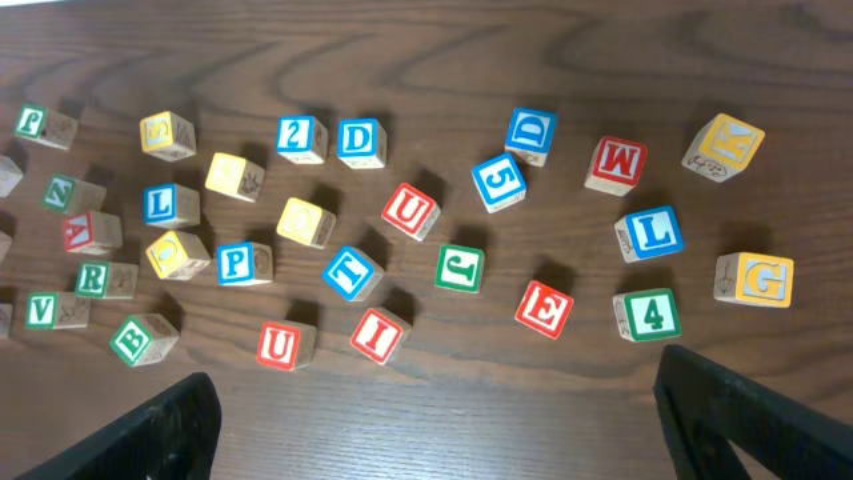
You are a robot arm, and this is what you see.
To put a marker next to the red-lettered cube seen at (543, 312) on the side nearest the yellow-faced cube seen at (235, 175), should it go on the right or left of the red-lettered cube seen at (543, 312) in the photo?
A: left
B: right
A
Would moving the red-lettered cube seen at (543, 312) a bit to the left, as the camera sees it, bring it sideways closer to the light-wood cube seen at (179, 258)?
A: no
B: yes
B
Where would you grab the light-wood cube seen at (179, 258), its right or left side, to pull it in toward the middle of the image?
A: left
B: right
B
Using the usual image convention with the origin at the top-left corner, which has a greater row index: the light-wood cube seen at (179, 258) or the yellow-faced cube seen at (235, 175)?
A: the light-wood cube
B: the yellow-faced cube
A
